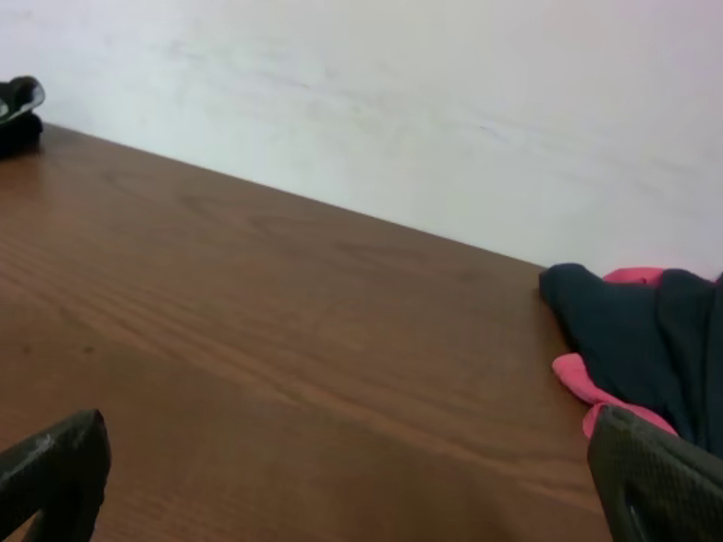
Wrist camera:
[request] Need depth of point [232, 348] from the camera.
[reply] 14.4in
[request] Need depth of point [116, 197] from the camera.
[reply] 21.2in
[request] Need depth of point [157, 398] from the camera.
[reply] 12.2in
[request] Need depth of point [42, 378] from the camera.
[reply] 12.0in
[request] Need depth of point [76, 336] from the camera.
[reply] 13.5in
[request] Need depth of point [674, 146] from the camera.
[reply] 19.9in
